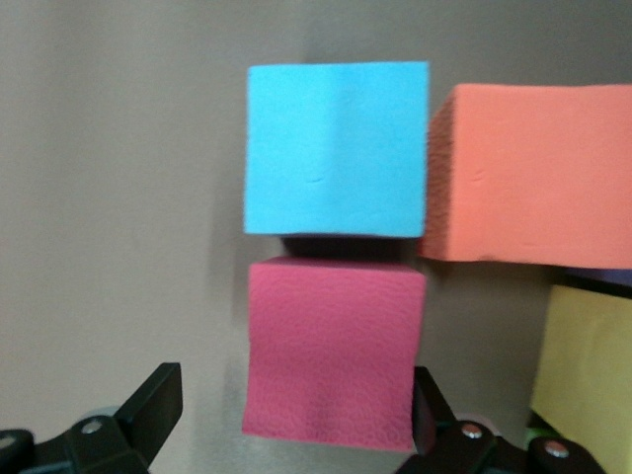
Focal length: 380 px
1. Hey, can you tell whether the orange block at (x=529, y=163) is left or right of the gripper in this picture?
right
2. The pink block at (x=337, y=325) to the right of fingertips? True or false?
true
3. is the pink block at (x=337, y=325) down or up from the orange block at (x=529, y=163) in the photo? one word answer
down
